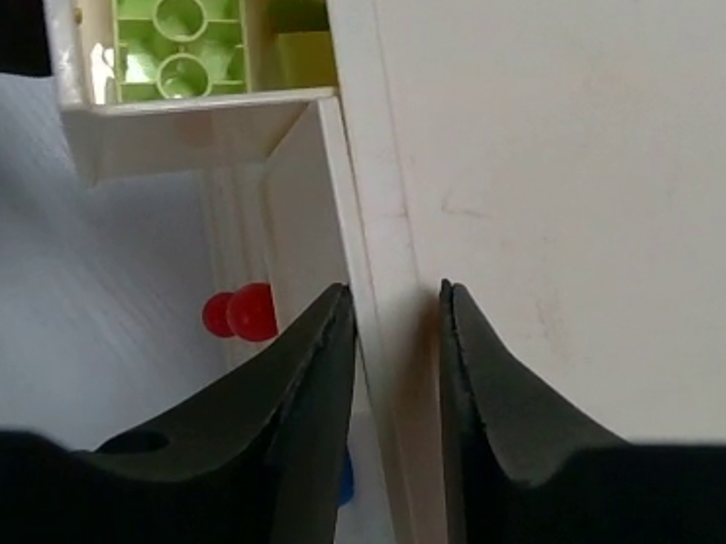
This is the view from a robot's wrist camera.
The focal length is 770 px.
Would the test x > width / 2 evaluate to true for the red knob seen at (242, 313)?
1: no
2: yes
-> 1
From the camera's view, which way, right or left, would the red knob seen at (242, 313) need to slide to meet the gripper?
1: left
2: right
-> 2
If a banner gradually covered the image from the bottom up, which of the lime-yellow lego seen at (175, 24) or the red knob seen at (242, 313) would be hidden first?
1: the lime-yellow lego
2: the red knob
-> 2
